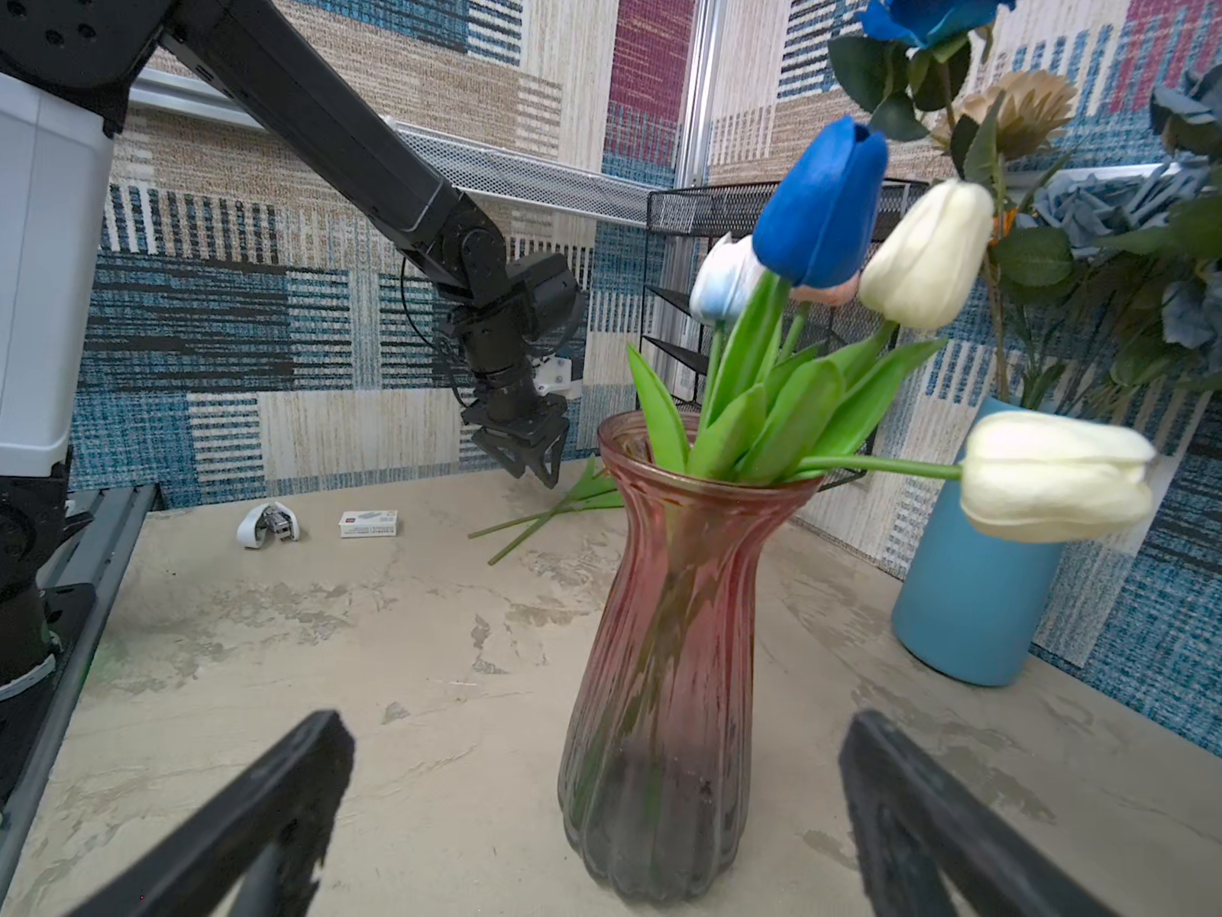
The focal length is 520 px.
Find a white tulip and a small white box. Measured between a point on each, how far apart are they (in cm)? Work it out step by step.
White tulip: pixel (1049, 472), depth ≈ 14.2 cm
Small white box: pixel (362, 523), depth ≈ 55.9 cm
Difference across the image ≈ 38.3 cm
Depth difference = 55.9 - 14.2 = 41.7 cm
Straight-line distance = √(difference across the image² + depth difference²) = √(38.3² + 41.7²) = 56.6 cm
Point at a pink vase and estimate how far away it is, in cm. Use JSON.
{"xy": [657, 753], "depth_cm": 23.9}
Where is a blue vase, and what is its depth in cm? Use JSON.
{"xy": [978, 581], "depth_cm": 40.8}
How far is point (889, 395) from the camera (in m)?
0.190
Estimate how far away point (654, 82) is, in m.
0.788
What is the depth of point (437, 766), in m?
0.319
